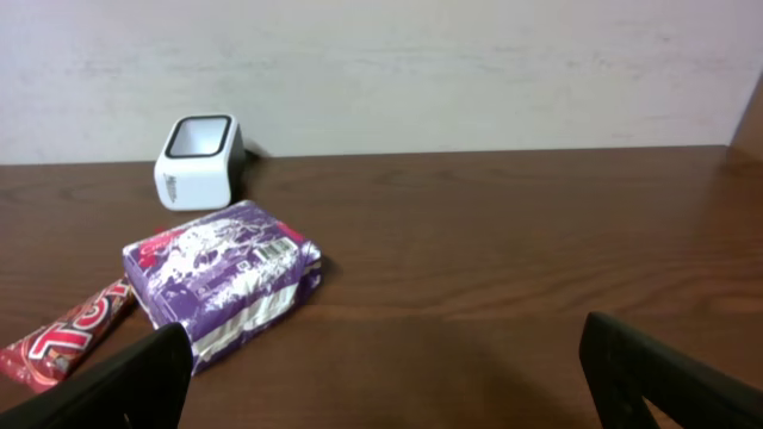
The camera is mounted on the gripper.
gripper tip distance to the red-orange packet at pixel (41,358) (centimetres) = 29.9
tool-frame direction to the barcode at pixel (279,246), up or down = down
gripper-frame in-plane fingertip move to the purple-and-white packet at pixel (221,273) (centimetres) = left 11.5 / down 8.6
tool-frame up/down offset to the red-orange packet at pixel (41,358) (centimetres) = down 13.2
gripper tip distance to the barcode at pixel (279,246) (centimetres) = 23.0
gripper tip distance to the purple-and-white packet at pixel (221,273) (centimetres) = 21.8
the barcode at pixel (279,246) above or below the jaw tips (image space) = above
